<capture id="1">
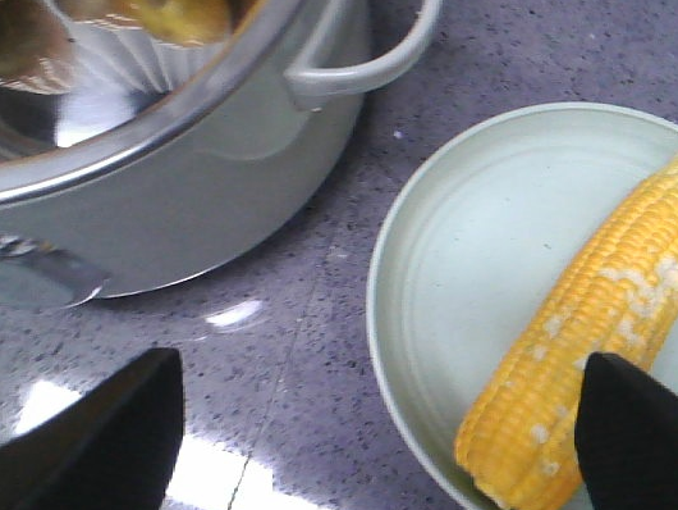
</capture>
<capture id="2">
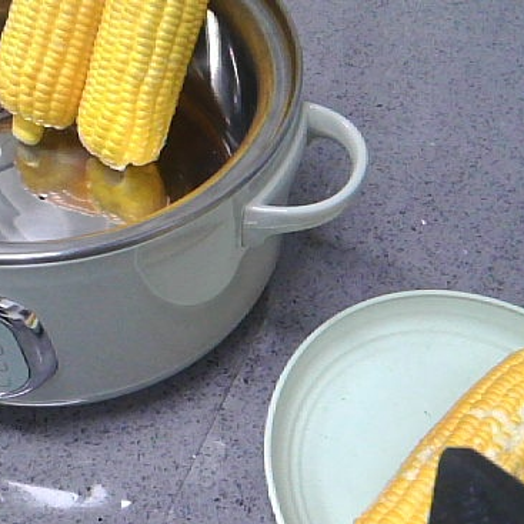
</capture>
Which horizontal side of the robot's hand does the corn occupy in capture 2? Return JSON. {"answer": "left"}
